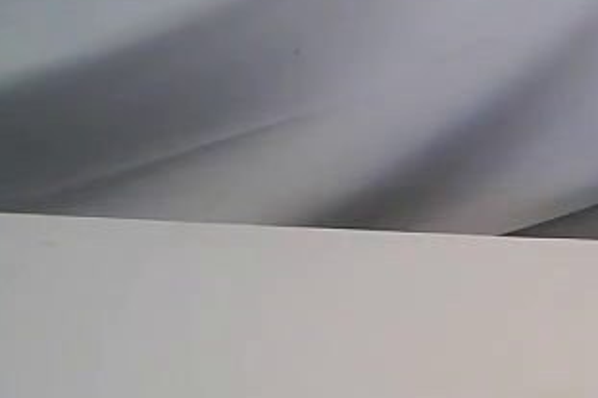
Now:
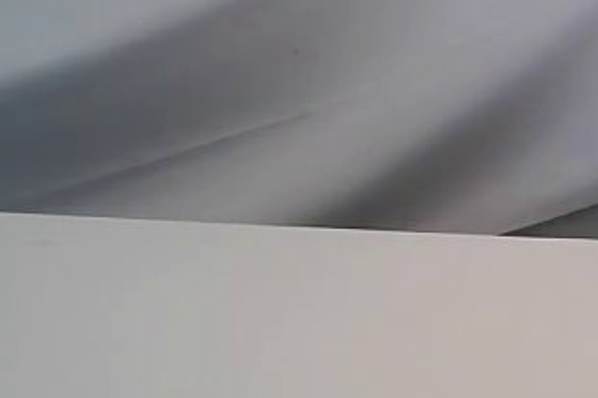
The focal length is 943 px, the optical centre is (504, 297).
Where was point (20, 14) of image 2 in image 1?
[19, 15]
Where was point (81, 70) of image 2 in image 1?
[81, 71]
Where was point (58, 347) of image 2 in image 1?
[57, 347]
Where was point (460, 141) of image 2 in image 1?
[460, 142]
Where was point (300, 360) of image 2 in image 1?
[300, 361]
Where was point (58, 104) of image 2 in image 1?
[58, 105]
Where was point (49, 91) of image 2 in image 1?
[48, 92]
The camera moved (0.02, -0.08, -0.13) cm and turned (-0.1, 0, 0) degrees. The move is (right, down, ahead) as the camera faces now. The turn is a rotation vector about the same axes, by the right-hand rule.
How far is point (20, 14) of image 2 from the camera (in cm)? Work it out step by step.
Match in image 1: (19, 15)
Lens distortion: too large to triangulate
Depth ≈ 90.5 cm
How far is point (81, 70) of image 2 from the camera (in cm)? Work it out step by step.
Match in image 1: (81, 71)
Lens distortion: small
Without the rotation = (81, 71) rotated by (0.1, 0, 0) degrees = (81, 69)
Shift in y = 69 - 70 = -1 px, too small to triangulate
Depth ≈ 91.2 cm
